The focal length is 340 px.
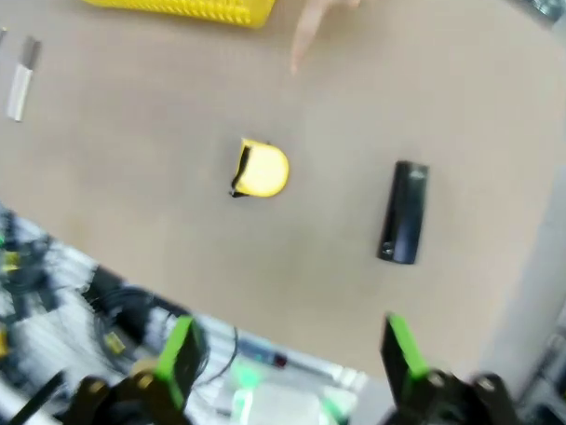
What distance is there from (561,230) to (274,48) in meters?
1.51

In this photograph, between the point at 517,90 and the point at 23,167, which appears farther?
the point at 23,167

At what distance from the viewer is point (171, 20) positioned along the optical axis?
37.4 centimetres

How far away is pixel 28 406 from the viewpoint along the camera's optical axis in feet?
1.24

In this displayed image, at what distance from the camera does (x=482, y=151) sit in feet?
1.22

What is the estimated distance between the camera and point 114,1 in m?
0.35

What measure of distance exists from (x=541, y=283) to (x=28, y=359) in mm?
1877

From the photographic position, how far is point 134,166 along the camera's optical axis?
1.285 ft

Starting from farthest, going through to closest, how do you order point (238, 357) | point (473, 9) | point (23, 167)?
point (238, 357), point (23, 167), point (473, 9)

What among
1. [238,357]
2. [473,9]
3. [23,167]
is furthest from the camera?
[238,357]

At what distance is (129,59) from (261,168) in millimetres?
236

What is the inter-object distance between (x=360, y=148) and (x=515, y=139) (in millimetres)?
220

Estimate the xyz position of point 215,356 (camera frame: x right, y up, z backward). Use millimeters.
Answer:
(-122, -259, -564)

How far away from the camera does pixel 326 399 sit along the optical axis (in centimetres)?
54.8

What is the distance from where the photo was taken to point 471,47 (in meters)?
0.36

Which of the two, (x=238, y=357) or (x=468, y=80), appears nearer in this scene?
(x=468, y=80)

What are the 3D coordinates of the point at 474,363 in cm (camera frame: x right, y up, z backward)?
(27.5, -21.5, -39.6)

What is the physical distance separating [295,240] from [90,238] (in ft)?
0.90

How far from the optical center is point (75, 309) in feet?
1.87

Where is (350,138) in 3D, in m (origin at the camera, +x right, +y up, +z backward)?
(0.078, 0.085, -0.377)

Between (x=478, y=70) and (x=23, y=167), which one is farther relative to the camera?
(x=23, y=167)

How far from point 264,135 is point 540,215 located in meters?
0.39

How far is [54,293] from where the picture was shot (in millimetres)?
568
